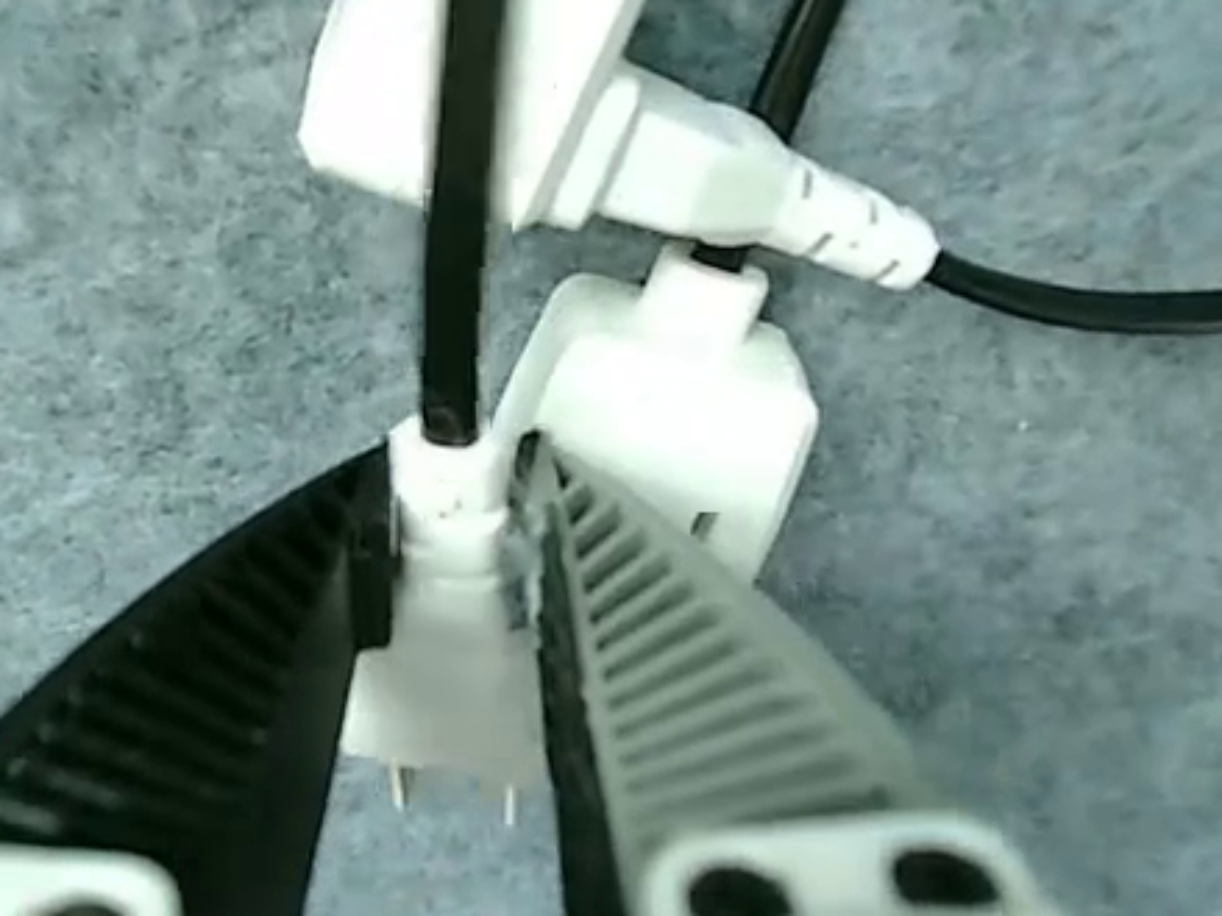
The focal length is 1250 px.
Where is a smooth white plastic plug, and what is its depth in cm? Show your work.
Location: (663, 382)
Edges: (548, 304), (807, 457)
Span in pixels = sqrt((807 - 548)**2 + (457 - 304)**2) = 301 px
Actual span ~ 3.0 cm
Distance from the camera = focal length * actual span / span in pixels = 1250 * 3.0 / 301 = 12.5 cm
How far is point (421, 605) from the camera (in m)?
0.124
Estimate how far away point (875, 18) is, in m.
0.117
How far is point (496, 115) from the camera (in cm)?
9.6
